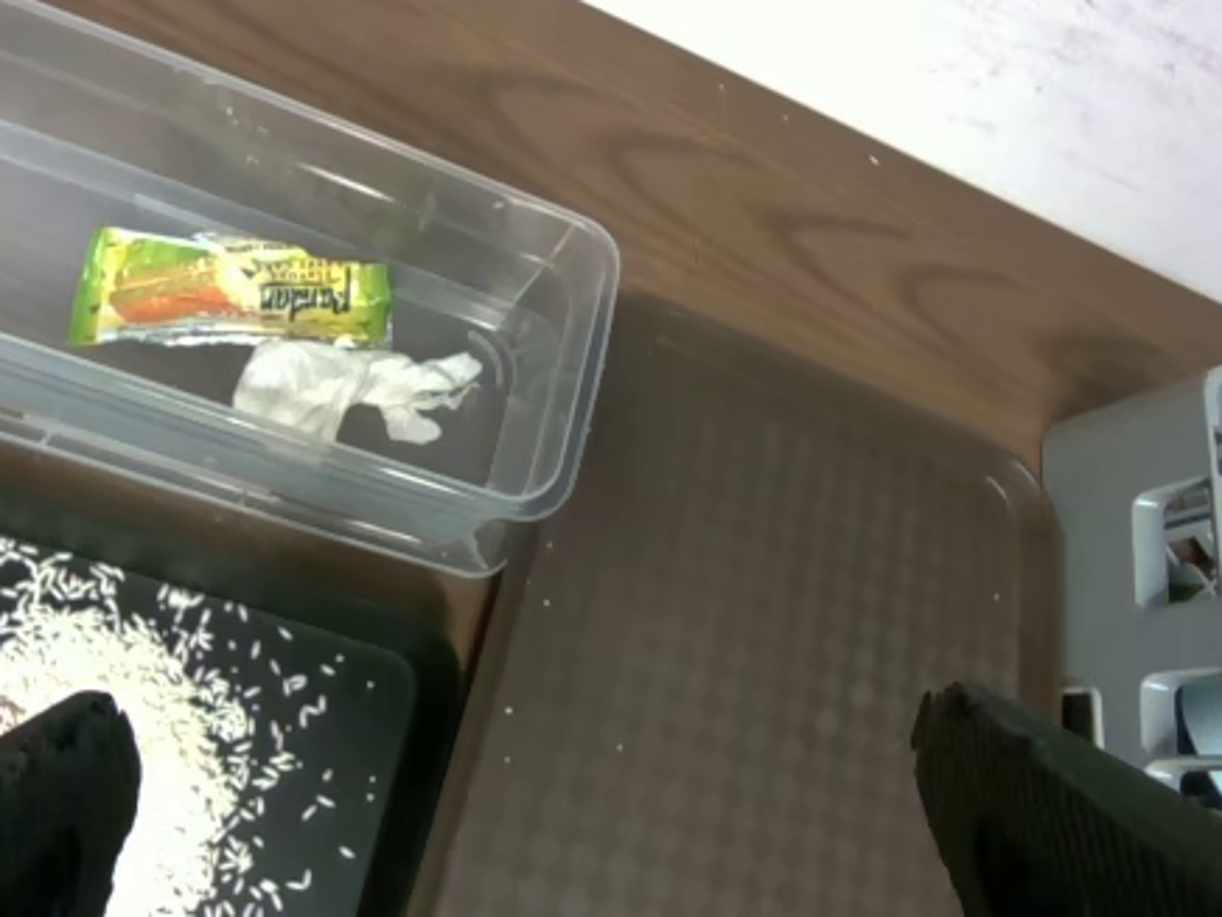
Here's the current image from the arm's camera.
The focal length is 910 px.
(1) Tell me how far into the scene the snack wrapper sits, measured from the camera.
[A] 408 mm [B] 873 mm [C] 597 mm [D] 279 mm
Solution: [A] 408 mm
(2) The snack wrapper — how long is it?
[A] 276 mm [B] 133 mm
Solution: [B] 133 mm
